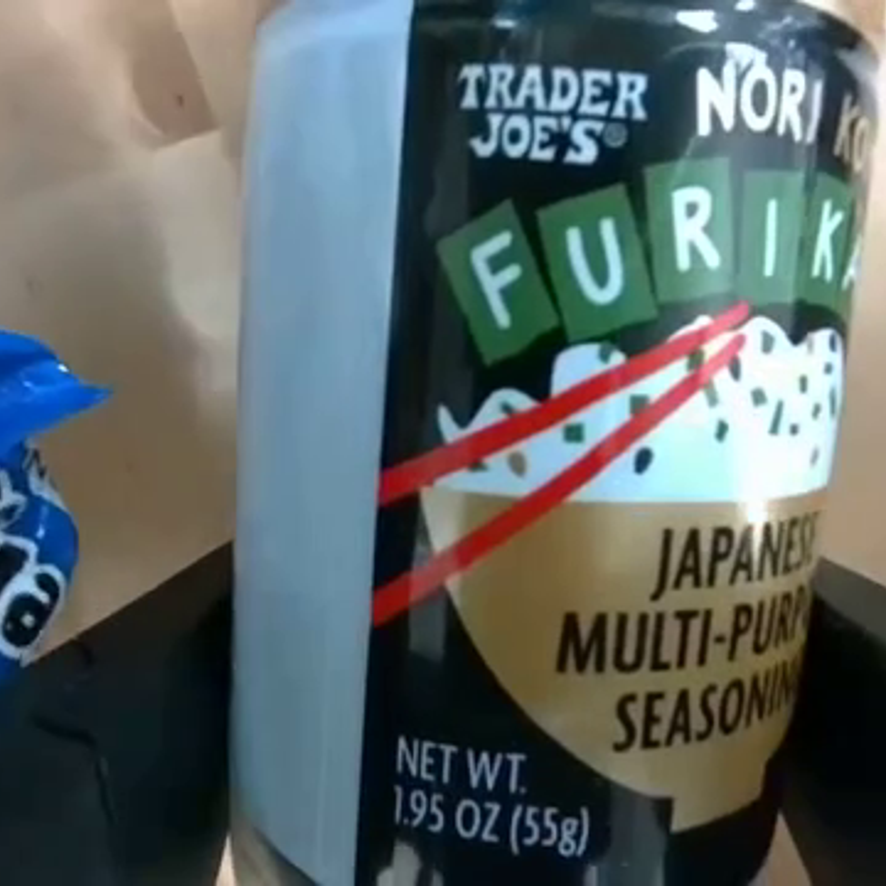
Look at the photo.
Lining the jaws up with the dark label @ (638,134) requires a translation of 0 centimeters to the right and 6 centimeters up.
